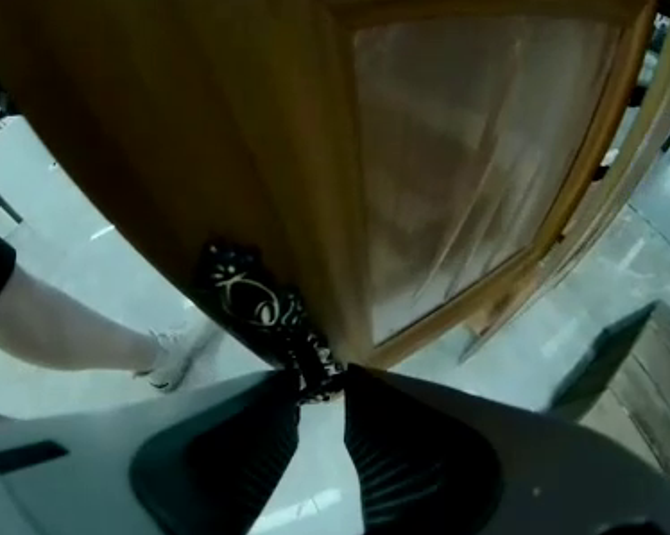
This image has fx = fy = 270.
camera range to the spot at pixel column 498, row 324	39.0 cm
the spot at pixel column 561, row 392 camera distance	48.6 cm
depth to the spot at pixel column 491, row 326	41.3 cm
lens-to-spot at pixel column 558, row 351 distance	53.0 cm
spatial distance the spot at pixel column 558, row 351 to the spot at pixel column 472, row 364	21.9 cm
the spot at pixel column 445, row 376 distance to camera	57.0 cm
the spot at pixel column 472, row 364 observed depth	56.7 cm
